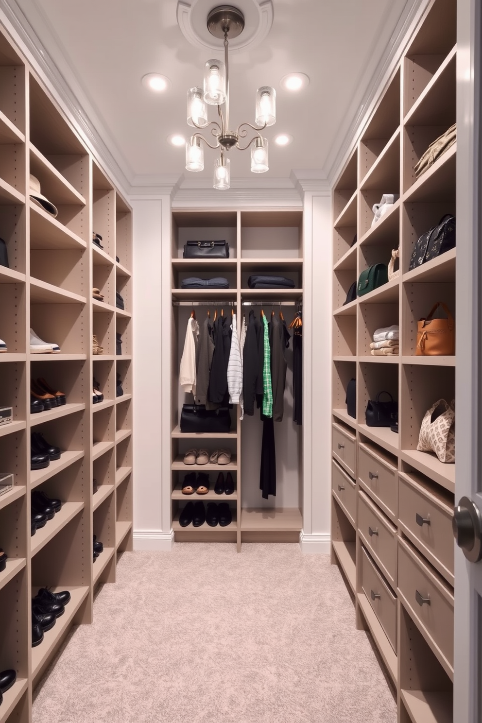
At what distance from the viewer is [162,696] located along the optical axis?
1.61 metres

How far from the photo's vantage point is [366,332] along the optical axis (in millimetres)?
2074

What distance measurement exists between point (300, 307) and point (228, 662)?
2.26m

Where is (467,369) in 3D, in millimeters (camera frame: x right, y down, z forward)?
(373, 12, 674)

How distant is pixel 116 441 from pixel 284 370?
125 cm

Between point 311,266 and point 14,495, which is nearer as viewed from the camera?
point 14,495

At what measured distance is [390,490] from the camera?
1.61 m

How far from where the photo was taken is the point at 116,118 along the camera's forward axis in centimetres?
218

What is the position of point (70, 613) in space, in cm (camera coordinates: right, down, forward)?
(-78, 115, 186)

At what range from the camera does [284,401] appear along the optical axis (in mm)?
3221

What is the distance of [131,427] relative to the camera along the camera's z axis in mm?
2932

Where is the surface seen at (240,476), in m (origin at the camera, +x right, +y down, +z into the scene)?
(0.00, 0.87, 3.10)

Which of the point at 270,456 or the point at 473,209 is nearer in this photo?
the point at 473,209

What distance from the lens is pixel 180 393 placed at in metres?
3.36

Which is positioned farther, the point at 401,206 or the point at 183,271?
the point at 183,271

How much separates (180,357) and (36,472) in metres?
1.81

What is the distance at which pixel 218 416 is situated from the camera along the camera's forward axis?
303 centimetres

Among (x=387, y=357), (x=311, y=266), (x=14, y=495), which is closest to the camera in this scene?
(x=14, y=495)

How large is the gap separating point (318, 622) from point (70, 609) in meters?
1.21

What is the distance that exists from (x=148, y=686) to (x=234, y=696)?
35 cm

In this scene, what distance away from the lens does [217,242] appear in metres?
3.03

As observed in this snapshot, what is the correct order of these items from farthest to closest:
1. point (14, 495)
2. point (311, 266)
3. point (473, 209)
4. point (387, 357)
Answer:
point (311, 266)
point (387, 357)
point (14, 495)
point (473, 209)

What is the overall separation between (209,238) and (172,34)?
179 cm
